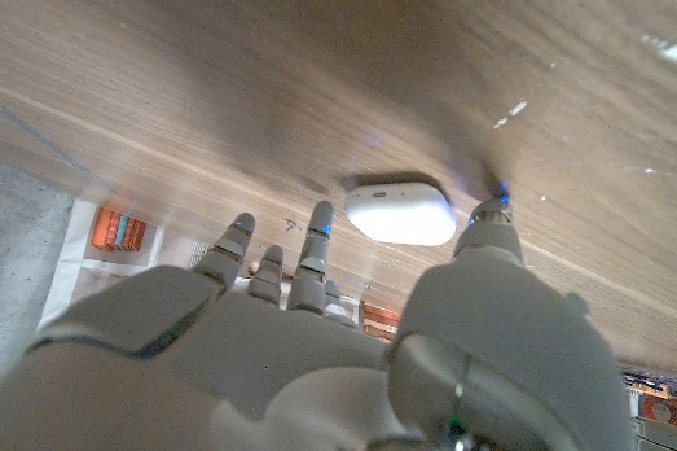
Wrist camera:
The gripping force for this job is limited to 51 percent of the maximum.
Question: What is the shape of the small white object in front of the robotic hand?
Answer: It is a flattened, elongated shape with rounded corners.

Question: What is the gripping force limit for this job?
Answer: The gripping force limit is 51 percent of the maximum.

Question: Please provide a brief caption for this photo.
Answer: Grey robotic hand reaching for a white object

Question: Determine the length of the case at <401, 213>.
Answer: About 5.8 cm.

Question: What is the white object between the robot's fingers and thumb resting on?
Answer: The white object is resting on a wood-grain surface.

